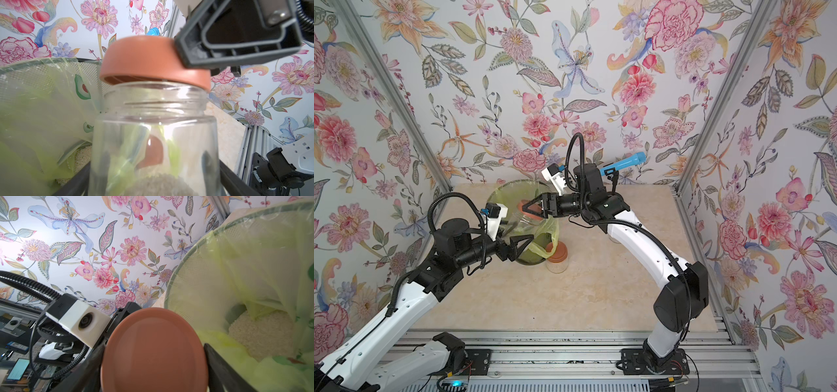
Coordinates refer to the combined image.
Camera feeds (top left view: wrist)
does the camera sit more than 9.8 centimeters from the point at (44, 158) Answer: Yes
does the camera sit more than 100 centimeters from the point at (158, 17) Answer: No
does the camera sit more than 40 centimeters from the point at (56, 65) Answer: No
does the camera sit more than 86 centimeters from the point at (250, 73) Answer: No
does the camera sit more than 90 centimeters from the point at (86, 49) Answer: No
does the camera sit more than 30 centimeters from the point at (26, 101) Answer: No
